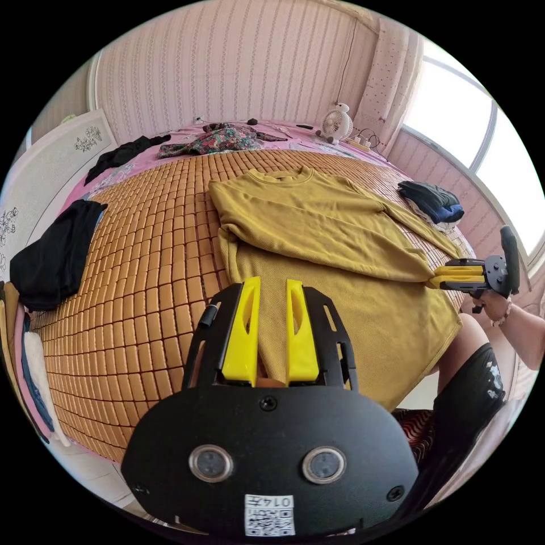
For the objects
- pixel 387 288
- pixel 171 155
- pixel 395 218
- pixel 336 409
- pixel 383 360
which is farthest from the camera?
pixel 171 155

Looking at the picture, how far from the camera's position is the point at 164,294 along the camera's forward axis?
204 mm

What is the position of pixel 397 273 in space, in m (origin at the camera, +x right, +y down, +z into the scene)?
(0.243, -0.008, 0.261)

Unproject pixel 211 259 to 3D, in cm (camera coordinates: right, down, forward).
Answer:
(-10.3, -2.8, 24.5)

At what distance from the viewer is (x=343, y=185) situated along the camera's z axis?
42.9 centimetres

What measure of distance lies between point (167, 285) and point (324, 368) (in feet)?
0.787

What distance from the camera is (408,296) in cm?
24.3

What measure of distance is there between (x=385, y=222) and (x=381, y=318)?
0.288 meters

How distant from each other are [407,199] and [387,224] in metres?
0.368

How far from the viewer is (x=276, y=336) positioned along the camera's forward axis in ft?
0.639

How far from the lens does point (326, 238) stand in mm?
289

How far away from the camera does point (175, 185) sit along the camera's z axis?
1.163 feet

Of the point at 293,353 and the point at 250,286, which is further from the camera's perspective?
the point at 250,286

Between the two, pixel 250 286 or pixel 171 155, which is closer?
pixel 250 286

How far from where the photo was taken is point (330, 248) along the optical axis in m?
0.275

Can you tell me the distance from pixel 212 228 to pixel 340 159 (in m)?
0.740

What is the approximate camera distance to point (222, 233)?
0.258 m

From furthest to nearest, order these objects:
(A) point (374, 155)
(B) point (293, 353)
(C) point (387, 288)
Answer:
(A) point (374, 155) > (C) point (387, 288) > (B) point (293, 353)

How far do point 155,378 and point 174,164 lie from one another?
661mm

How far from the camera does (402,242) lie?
1.069 feet

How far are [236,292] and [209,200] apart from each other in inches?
12.46

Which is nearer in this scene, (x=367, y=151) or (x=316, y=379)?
(x=316, y=379)

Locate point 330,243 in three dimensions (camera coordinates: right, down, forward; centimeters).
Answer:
(10.2, -6.3, 28.2)
